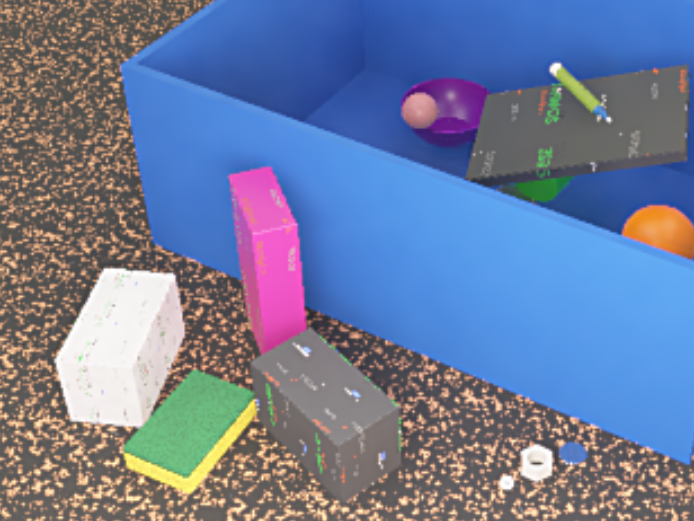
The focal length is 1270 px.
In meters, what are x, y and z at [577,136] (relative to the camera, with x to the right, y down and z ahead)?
(0.228, -0.122, 1.235)

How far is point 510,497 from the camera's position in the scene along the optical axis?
1.091 metres

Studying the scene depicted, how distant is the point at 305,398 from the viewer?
1.088 metres

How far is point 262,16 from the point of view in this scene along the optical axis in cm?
136.8

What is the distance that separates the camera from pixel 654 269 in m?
0.990

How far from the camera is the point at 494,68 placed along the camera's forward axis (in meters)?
1.476

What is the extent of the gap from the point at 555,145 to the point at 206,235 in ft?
1.187

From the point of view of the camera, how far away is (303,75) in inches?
58.21

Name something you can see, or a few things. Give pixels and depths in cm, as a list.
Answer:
- sponge (190,429): 113.8 cm
- bowl (454,111): 150.2 cm
- box (122,348): 114.4 cm

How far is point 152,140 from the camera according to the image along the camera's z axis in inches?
49.70

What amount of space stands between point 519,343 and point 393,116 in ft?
1.525

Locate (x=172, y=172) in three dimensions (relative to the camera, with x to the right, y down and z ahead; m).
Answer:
(-0.168, -0.087, 1.274)

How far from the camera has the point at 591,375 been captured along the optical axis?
1.106 m
